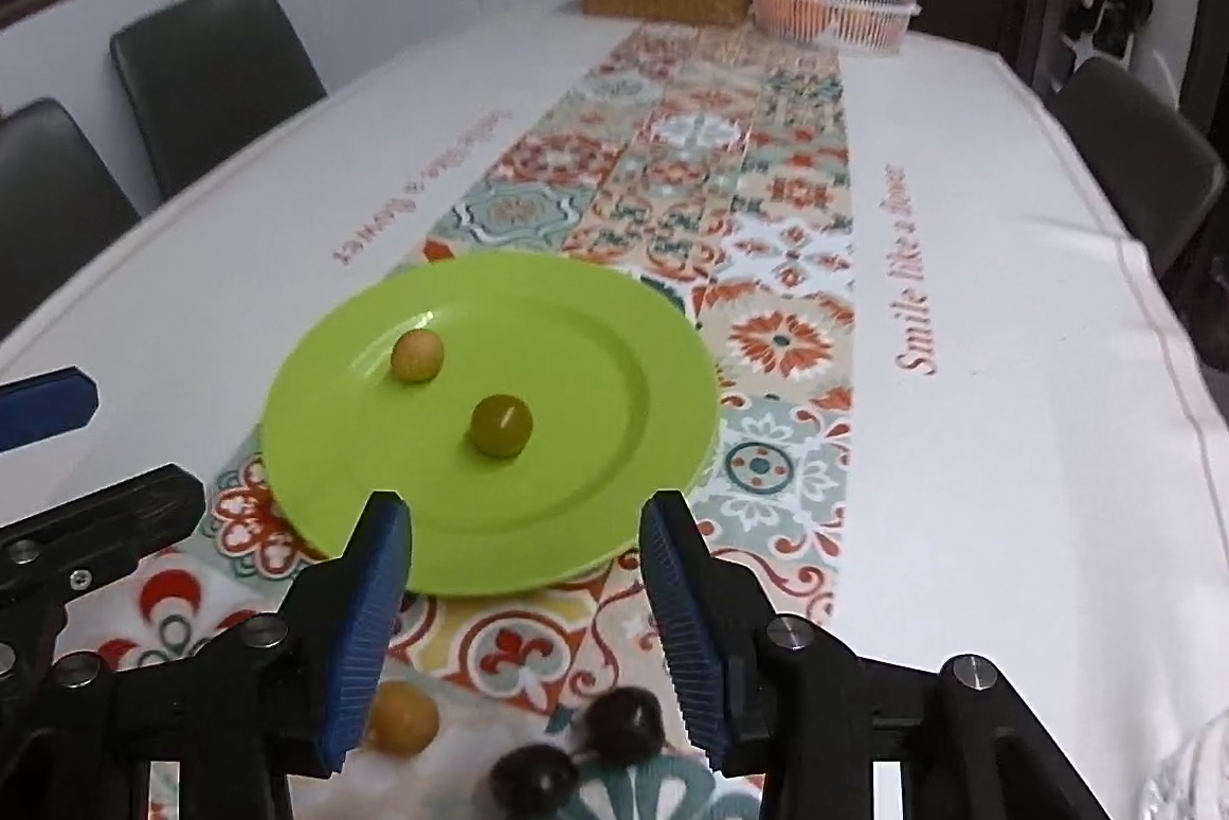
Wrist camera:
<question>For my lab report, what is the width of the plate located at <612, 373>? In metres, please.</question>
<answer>I'd put it at 0.214 metres.</answer>
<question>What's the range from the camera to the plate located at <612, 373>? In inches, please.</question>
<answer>About 12.9 inches from the camera.</answer>
